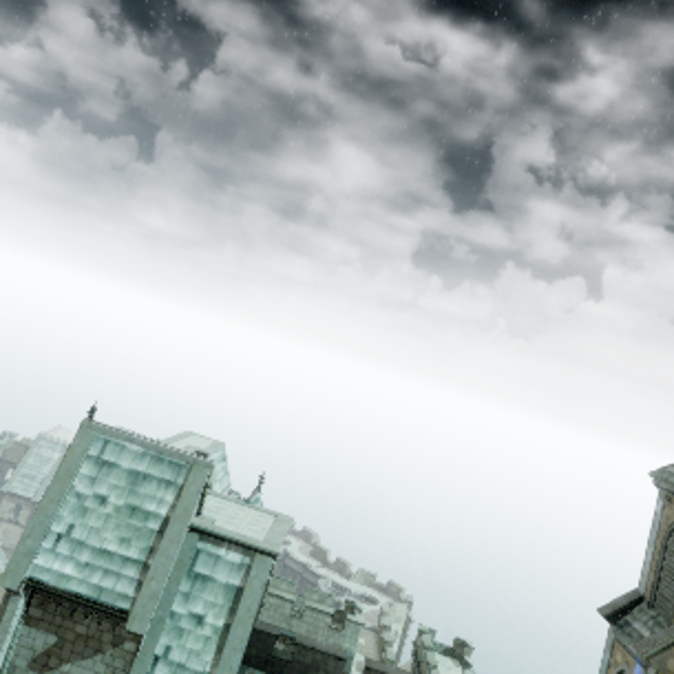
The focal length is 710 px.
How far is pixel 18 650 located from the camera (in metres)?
27.4

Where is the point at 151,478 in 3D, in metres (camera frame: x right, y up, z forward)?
(-7.19, -5.27, 28.89)

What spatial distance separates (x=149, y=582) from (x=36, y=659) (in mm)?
4680

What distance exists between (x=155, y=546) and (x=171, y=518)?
109 cm

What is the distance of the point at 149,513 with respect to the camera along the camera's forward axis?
28.4 meters

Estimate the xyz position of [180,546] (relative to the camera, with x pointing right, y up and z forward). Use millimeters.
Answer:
(-5787, -7548, 27944)

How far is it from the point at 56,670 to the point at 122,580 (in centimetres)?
371

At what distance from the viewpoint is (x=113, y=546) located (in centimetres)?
2775

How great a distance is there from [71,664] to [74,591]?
259 cm

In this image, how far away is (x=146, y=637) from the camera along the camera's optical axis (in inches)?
1095

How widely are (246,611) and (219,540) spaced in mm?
2760

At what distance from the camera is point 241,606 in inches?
1123

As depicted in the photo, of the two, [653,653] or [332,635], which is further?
[332,635]

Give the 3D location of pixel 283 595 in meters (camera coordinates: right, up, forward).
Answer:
(-3.54, -17.22, 51.84)

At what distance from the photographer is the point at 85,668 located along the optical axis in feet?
89.5

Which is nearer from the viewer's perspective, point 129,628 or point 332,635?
point 129,628

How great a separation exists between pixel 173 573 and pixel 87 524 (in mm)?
3754

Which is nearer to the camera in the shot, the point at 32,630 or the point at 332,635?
the point at 32,630

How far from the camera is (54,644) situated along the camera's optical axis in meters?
27.4

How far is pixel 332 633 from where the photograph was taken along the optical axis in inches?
2028

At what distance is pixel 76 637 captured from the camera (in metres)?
27.3
